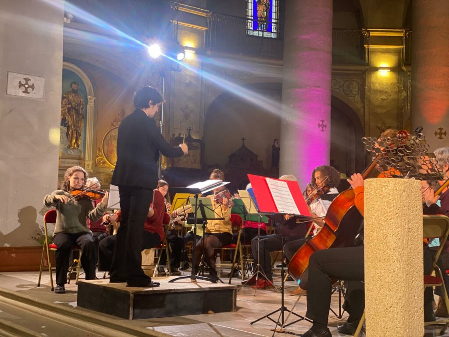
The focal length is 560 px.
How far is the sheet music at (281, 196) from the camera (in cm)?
392.8
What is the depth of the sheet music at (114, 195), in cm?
570.7
